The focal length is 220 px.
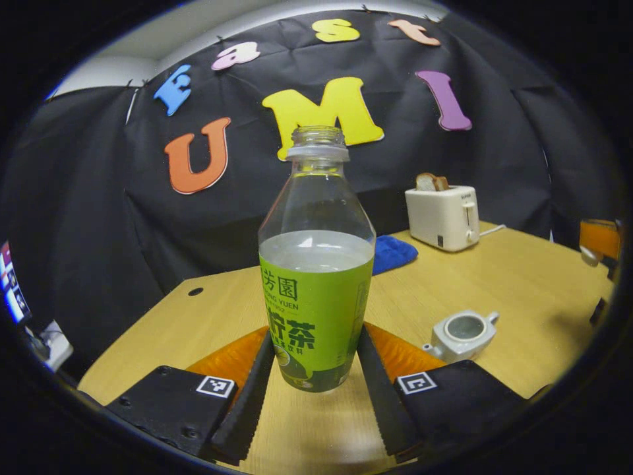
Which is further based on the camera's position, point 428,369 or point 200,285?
point 200,285

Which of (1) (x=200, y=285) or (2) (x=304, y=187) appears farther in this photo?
(1) (x=200, y=285)

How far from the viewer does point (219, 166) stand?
2.016 ft

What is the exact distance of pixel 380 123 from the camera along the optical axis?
0.55m

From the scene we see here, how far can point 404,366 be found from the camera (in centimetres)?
7.8

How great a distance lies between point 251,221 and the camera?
64.0cm

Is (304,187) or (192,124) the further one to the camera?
(192,124)

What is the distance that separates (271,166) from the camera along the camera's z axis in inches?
23.82

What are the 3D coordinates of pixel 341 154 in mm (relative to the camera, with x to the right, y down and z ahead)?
(12, -45, 94)

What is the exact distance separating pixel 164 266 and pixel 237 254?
1.164ft

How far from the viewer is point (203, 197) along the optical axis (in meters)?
0.63

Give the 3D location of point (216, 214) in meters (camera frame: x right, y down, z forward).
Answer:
(-0.328, -0.087, 0.635)

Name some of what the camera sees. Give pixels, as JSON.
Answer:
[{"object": "bench", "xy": [510, 277]}, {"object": "water bottle", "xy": [316, 291]}]

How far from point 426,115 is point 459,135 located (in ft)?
0.51

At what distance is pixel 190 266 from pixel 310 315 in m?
0.79

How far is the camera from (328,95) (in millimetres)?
533

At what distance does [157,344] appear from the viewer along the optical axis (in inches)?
10.71

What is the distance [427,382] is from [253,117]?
0.79m
